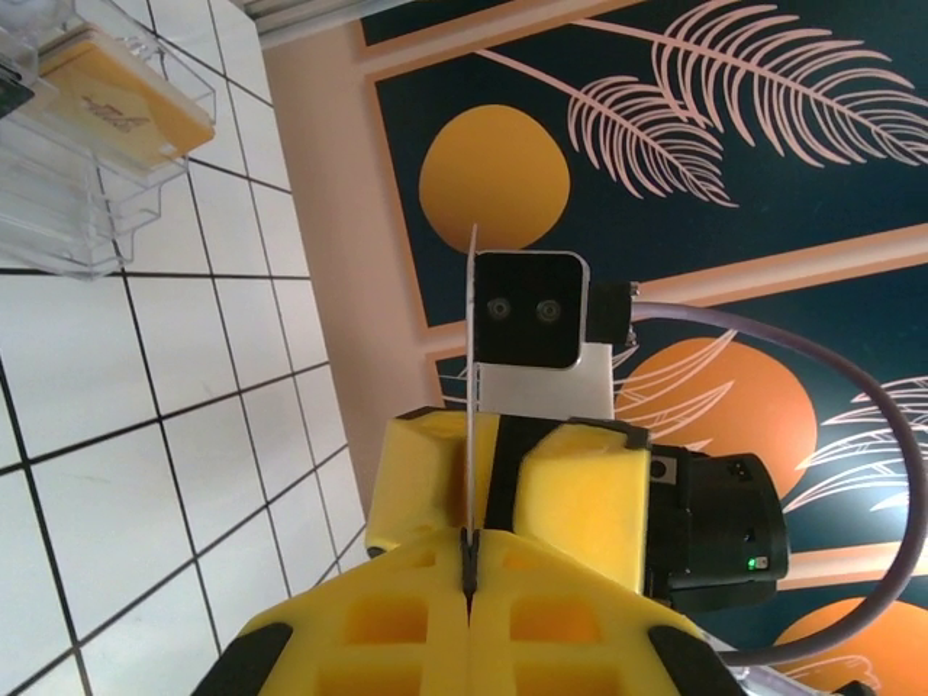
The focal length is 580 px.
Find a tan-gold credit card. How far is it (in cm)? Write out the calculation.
Pixel: (121, 108)
Edge pixels: (45, 47), (180, 155)
Apparent size = √((180 - 45)² + (155 - 47)²) = 173 px
True size ≈ 8.6 cm
Depth = focal length × true size / apparent size = 580 × 8.6 / 173 = 28.8 cm
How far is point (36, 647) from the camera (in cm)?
27.8
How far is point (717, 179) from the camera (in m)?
0.65
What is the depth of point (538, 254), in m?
0.20
